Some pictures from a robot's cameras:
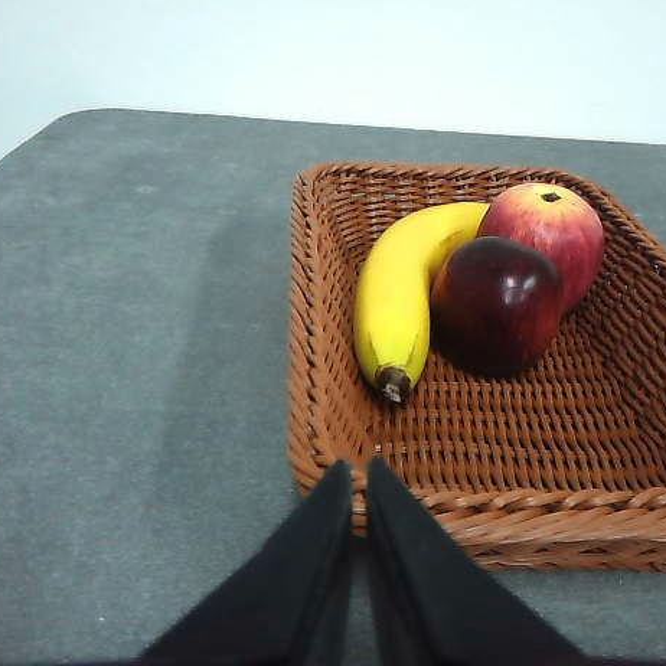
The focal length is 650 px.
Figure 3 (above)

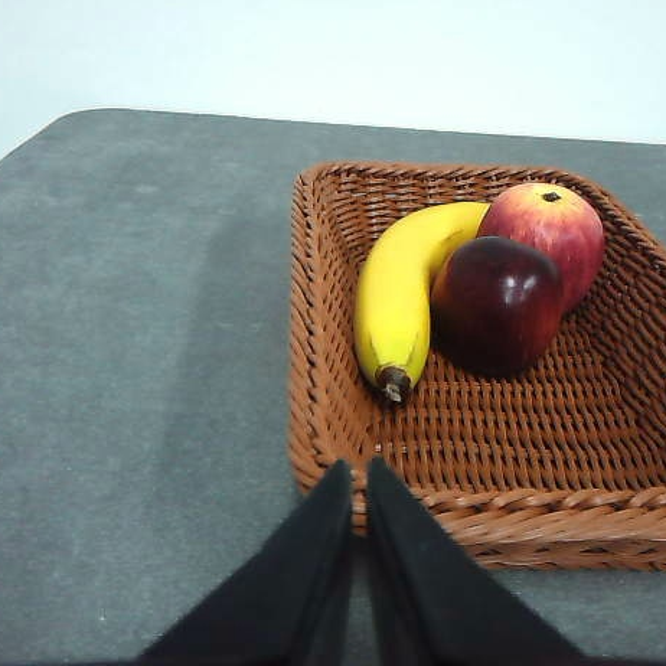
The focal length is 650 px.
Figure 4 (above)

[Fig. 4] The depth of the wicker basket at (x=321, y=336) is 0.252 m.
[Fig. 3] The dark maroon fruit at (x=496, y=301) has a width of 0.060 m.
